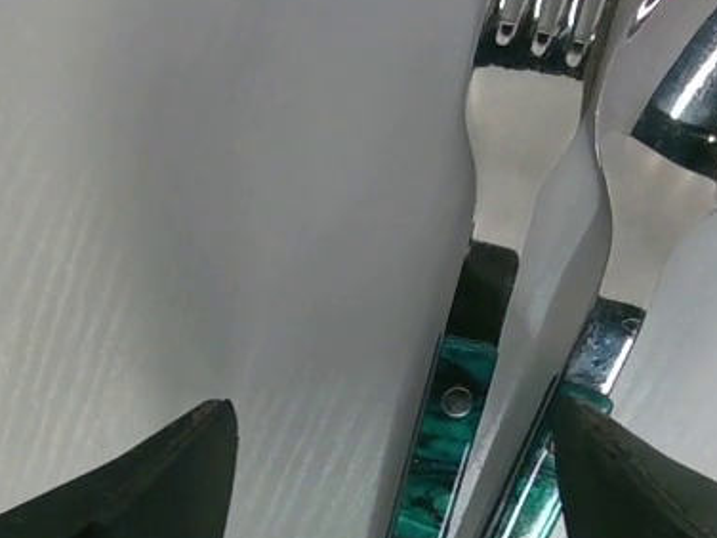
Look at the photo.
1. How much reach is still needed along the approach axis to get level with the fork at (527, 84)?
4.4cm.
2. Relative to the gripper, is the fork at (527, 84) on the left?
No.
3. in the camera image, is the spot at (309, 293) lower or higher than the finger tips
Higher.
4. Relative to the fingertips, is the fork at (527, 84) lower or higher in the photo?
Higher.
